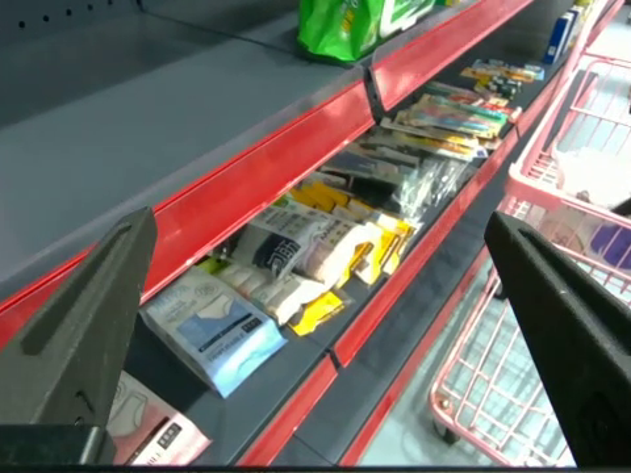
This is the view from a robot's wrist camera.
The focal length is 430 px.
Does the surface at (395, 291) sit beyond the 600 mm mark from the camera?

Yes.

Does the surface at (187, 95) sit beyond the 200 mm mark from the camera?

Yes.

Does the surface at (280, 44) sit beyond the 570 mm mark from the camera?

No.

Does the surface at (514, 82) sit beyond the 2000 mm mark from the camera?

No.

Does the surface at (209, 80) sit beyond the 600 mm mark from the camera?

No.

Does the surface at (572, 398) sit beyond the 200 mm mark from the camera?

No.

